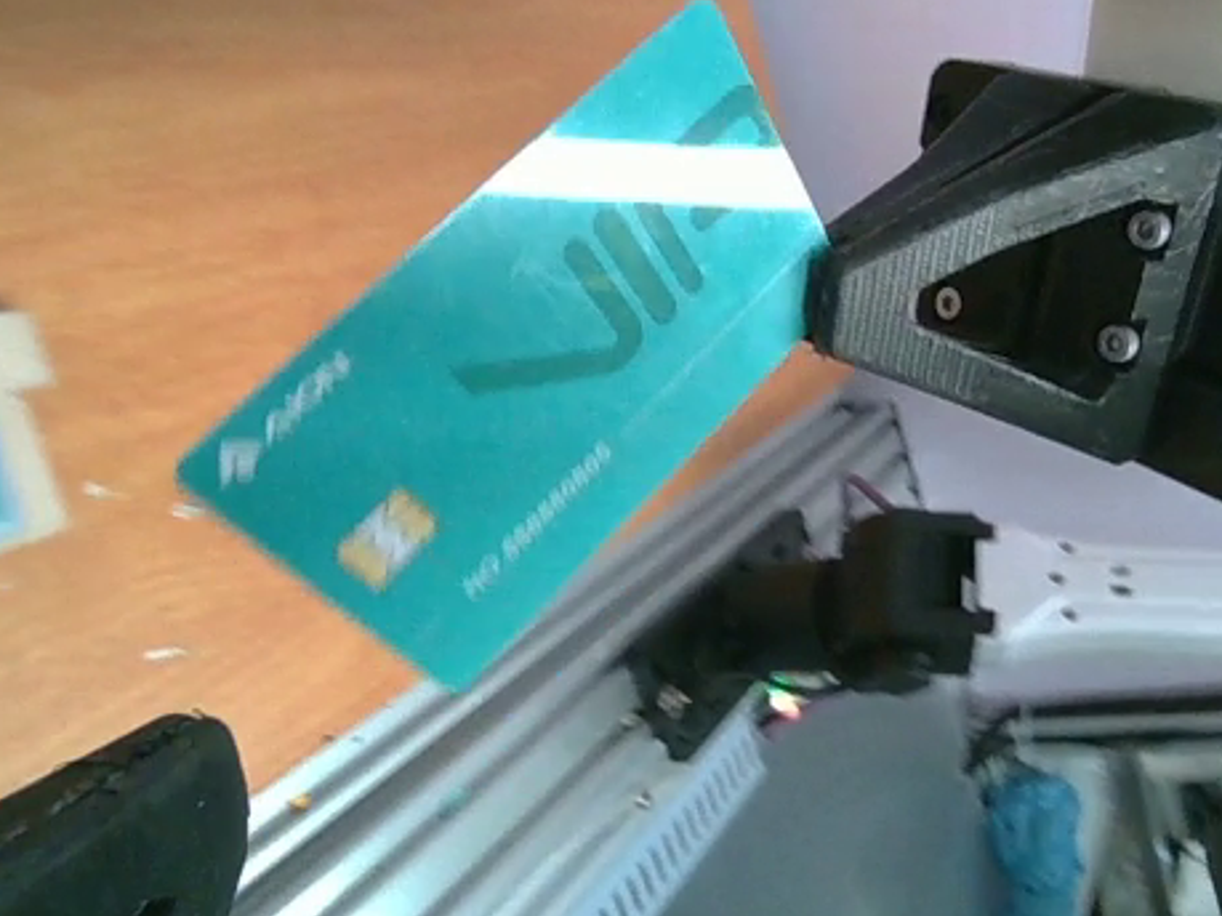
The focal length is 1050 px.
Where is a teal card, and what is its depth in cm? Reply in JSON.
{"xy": [515, 390], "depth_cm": 12.9}
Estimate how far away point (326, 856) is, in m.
0.36
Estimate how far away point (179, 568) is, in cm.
33.4
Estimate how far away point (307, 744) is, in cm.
36.2
